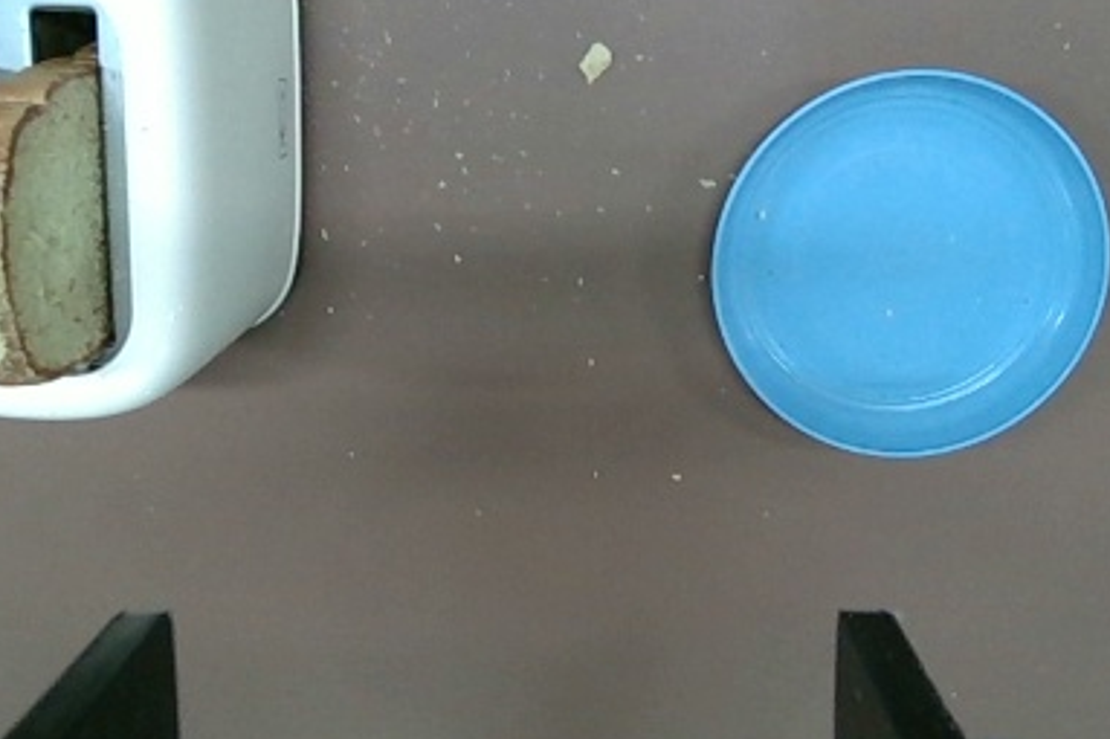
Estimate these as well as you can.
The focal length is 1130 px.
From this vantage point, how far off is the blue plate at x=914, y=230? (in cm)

Measured from the camera, the blue plate at x=914, y=230 is 57 cm away.

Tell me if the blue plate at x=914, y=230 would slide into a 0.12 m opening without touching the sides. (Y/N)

N

